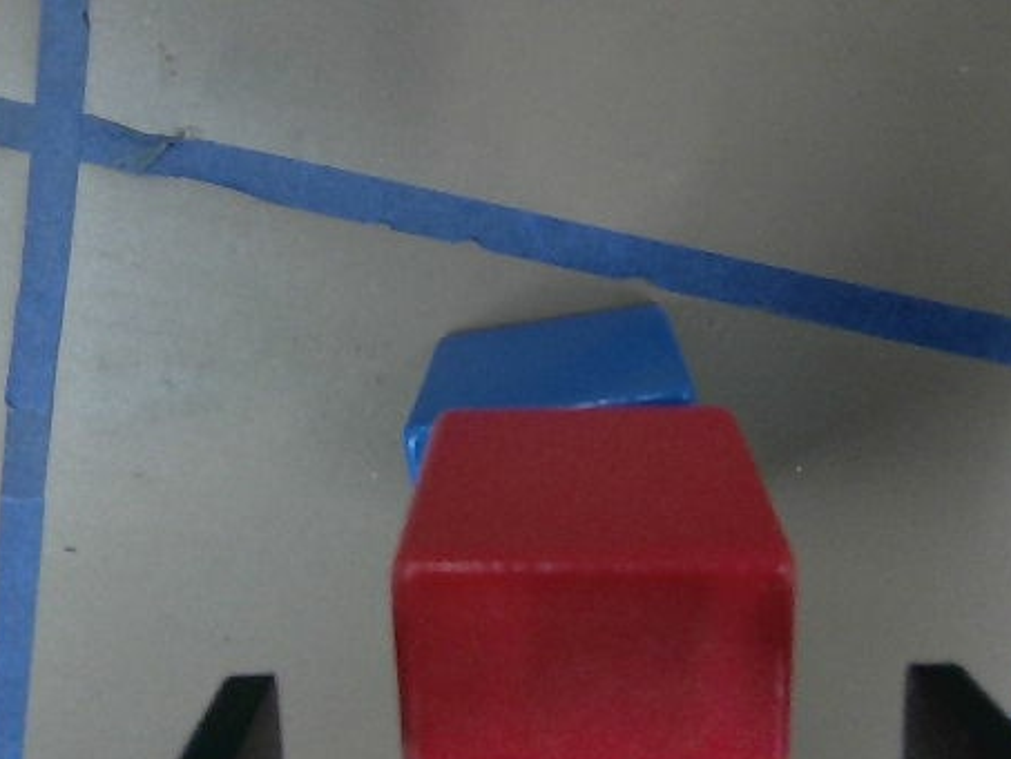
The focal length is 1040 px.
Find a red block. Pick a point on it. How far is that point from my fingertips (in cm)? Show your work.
Where the fingertips would meet: at (585, 693), depth: about 16.0 cm
Red block: at (597, 559), depth: about 12.0 cm
Ahead = object depth - fingertip depth = 12.0 - 16.0 = -4.0 cm
Right of the fingertips: about -0.2 cm
Down from the fingertips: about -3.0 cm
Distance = sqrt(ahead^2 + right^2 + down^2) = sqrt((-4.0)^2 + (-0.2)^2 + (-3.0)^2) = 5.0 cm
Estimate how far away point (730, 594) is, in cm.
11.9
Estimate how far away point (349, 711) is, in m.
0.248
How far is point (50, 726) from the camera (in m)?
0.253
